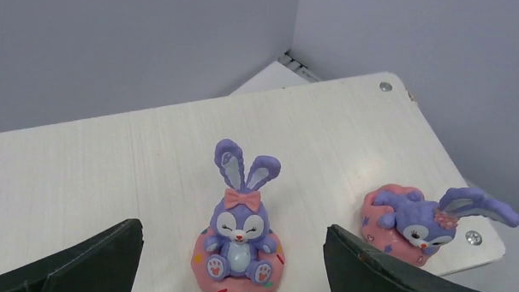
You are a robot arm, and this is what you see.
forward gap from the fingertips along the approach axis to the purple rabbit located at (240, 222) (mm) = 33
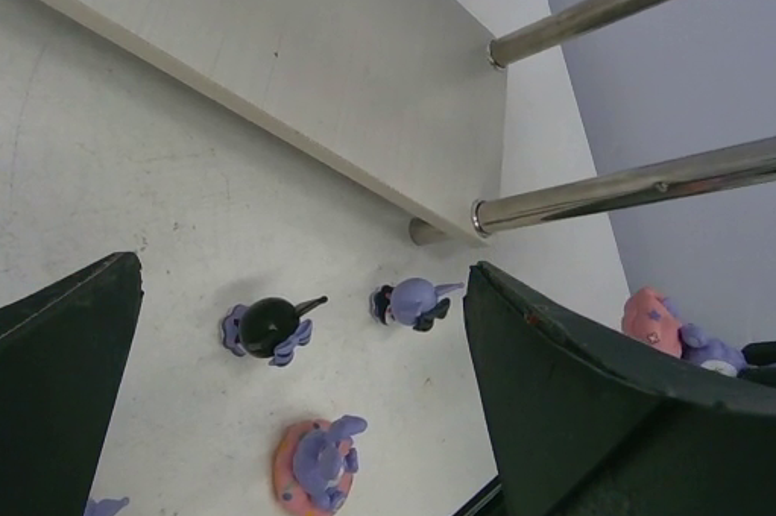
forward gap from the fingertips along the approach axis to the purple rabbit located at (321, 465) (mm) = 18
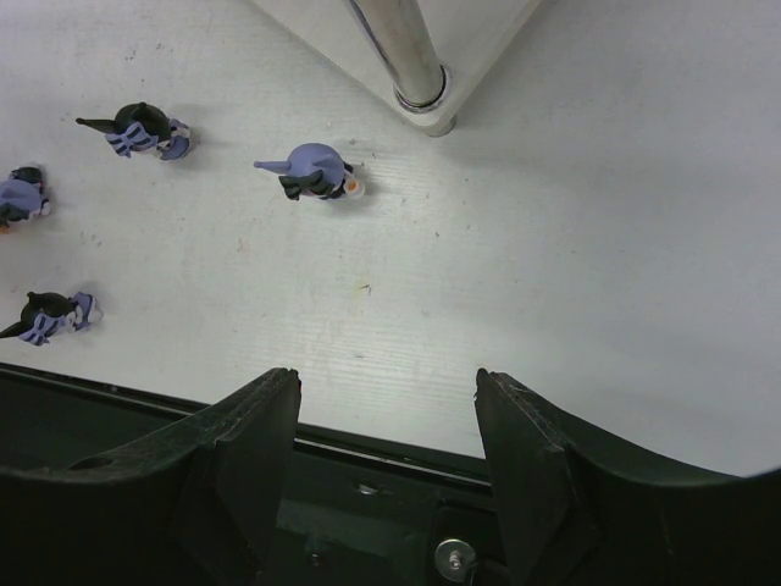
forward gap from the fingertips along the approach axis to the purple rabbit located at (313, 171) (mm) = 157
